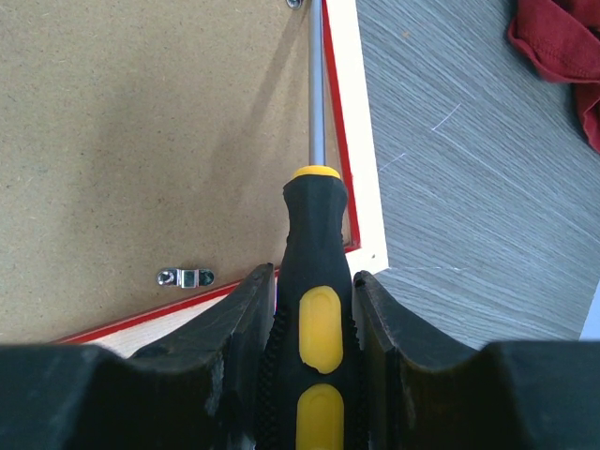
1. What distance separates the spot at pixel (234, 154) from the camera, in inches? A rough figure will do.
7 in
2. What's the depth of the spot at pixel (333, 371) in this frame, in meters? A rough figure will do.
0.10 m
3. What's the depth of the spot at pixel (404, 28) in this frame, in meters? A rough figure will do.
0.22 m
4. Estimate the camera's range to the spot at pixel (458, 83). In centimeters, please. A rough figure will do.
24 cm
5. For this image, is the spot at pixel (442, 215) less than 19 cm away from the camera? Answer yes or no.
No
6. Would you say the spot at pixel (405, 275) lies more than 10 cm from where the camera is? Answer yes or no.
Yes
